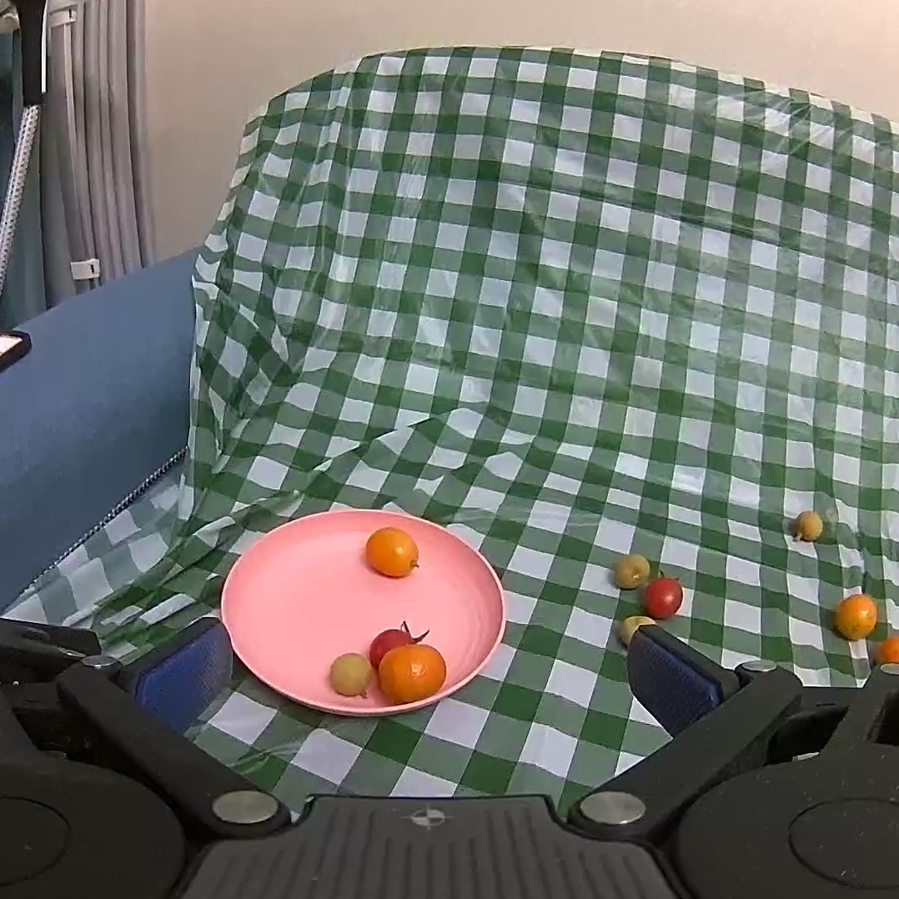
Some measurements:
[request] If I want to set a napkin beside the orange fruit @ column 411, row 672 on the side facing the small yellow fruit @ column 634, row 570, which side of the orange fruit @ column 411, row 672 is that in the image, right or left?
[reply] Right
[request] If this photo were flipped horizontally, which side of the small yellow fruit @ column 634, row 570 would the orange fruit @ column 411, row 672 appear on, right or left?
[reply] Right
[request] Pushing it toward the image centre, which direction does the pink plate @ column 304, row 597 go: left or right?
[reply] Right
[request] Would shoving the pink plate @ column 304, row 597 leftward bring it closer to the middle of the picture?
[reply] No
